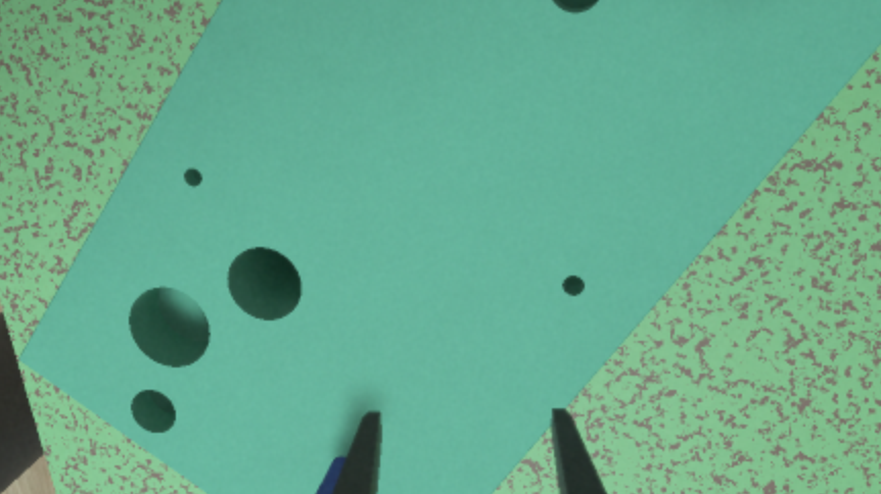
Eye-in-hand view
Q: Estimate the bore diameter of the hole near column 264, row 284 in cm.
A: 2
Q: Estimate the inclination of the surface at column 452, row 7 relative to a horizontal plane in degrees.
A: 0
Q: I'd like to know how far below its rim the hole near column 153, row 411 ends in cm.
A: 1
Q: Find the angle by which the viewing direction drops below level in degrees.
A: 68
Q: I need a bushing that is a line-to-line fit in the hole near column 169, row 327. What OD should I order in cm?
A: 2
